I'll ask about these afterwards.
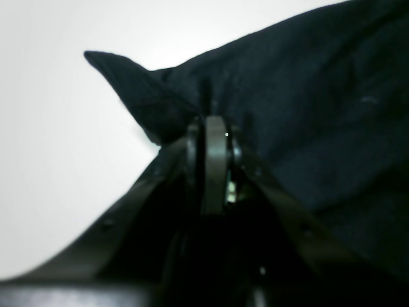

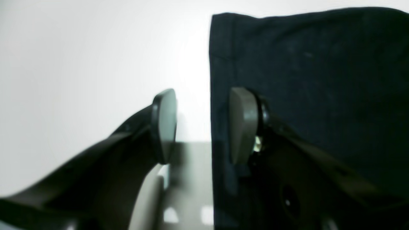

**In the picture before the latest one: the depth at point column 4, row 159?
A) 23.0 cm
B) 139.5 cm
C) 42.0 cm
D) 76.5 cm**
A

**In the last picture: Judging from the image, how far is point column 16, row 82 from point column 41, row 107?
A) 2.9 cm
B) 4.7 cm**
B

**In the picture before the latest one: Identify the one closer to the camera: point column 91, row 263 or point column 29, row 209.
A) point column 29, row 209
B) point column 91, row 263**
B

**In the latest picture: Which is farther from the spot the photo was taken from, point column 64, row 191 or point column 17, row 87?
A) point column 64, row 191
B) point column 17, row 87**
B

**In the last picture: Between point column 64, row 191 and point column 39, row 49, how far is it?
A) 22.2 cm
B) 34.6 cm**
A

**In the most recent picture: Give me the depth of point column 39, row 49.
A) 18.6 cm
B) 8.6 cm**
A

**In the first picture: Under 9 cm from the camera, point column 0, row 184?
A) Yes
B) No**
B

